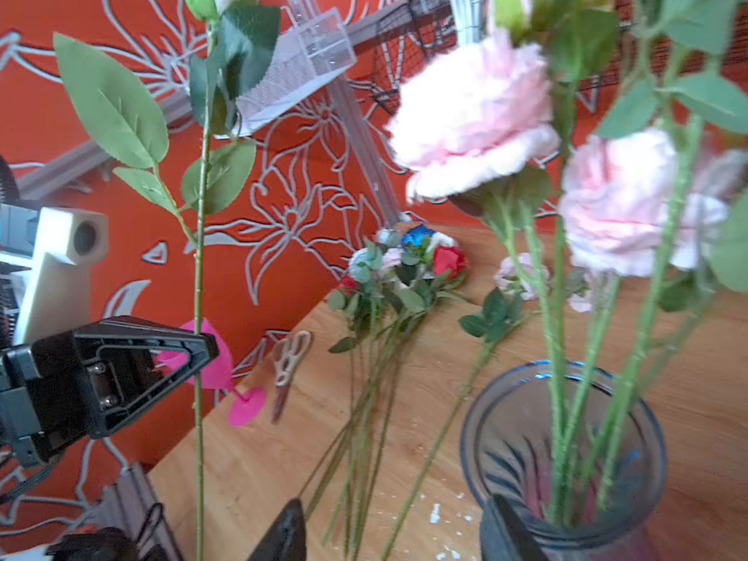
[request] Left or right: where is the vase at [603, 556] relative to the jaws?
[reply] From what I can see, right.
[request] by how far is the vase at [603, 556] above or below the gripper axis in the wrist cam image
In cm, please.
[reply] 8.7 centimetres down relative to the gripper axis.
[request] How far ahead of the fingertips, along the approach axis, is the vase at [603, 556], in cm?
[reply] Roughly 4.5 centimetres ahead of the tips.
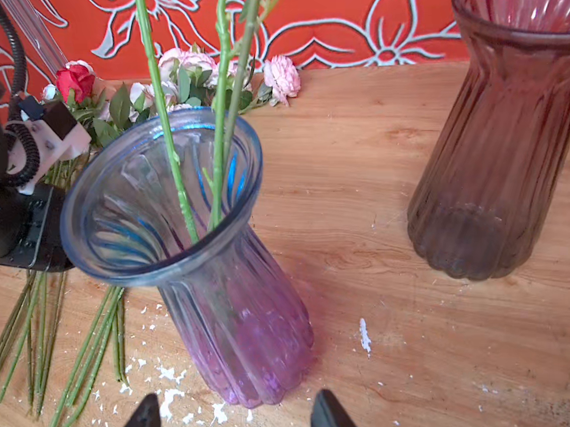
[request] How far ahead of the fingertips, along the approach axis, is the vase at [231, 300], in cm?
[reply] Roughly 8.6 centimetres ahead of the tips.
